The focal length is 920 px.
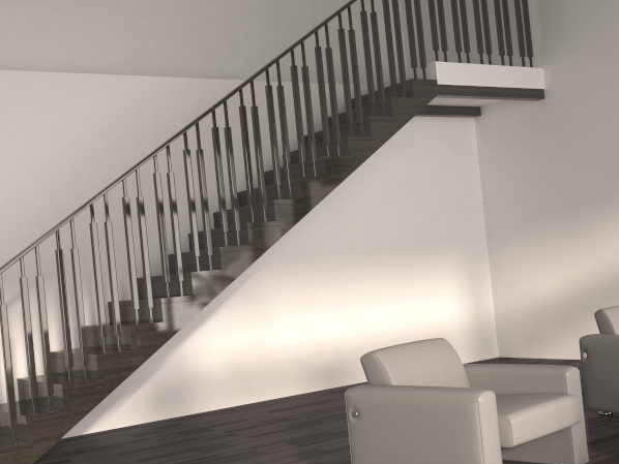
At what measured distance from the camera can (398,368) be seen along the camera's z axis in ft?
15.8

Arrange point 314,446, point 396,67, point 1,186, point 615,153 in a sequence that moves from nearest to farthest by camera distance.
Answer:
1. point 314,446
2. point 1,186
3. point 615,153
4. point 396,67

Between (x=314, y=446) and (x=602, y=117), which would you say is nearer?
(x=314, y=446)

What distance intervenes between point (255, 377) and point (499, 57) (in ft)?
14.5

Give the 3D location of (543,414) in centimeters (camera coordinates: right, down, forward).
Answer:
(112, 88, 443)

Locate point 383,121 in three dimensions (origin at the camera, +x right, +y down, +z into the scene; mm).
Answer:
(658, -989, 8267)

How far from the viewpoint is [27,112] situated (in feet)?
24.2

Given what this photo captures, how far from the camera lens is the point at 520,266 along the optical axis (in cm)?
994

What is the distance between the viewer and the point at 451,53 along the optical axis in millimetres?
10599

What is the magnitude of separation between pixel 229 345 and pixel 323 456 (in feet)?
8.93

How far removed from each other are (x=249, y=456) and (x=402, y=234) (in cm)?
419

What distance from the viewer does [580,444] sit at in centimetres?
477

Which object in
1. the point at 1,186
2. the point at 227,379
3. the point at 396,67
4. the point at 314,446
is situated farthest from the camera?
the point at 396,67

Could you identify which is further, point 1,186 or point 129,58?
point 129,58

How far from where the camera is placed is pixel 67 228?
7.47 meters

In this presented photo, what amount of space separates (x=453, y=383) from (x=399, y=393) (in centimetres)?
64

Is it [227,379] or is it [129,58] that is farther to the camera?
[129,58]

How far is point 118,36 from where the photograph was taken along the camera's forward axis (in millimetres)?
9003

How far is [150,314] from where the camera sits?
22.2 ft

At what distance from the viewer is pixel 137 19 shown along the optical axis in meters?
9.15

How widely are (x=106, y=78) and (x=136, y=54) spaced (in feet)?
4.51

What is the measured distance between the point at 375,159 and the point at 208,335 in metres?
2.64

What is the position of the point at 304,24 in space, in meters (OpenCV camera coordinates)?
(-0.06, -2.33, 10.37)
